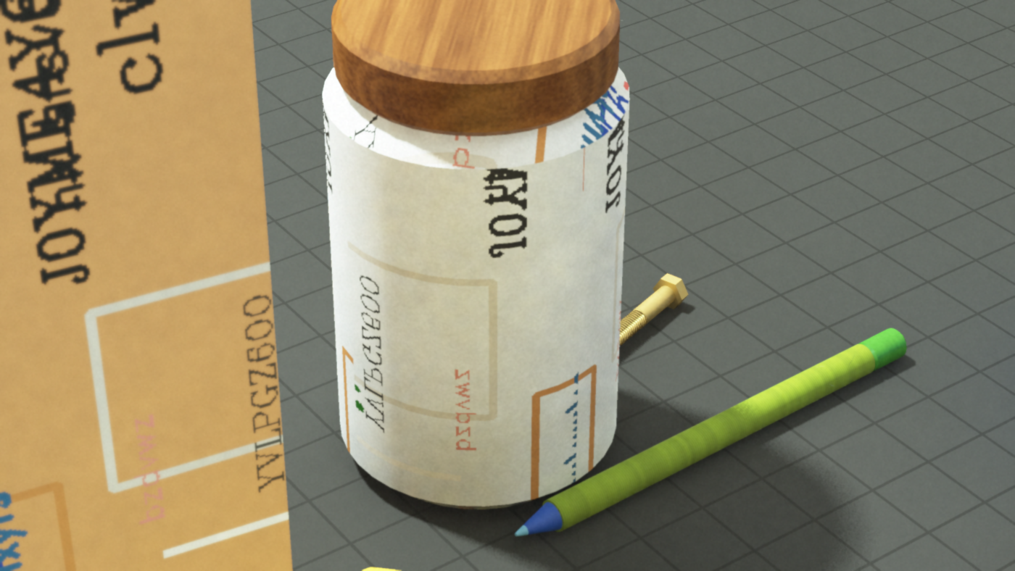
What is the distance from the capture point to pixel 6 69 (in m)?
0.27

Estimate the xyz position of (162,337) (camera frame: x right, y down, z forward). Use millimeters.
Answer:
(-51, 8, 308)

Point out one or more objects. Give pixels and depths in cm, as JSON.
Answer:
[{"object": "jar", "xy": [476, 241], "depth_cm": 42.6}, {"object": "bolt", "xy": [653, 305], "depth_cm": 53.2}]

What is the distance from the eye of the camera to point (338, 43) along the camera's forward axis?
1.395ft

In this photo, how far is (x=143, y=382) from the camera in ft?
1.02

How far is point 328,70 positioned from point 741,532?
0.24m

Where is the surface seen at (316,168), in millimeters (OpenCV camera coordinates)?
(-55, -34, 599)

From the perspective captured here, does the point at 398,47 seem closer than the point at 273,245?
Yes

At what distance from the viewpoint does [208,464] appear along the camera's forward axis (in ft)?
1.07

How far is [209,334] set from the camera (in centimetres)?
31.2

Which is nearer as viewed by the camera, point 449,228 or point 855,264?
point 449,228

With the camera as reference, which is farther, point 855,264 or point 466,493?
point 855,264

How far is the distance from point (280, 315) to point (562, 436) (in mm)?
107

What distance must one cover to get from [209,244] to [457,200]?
123 mm

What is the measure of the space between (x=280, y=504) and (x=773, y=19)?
383 mm

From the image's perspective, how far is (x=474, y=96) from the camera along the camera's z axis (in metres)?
0.41

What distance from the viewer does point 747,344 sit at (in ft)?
1.73

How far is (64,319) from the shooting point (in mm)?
299
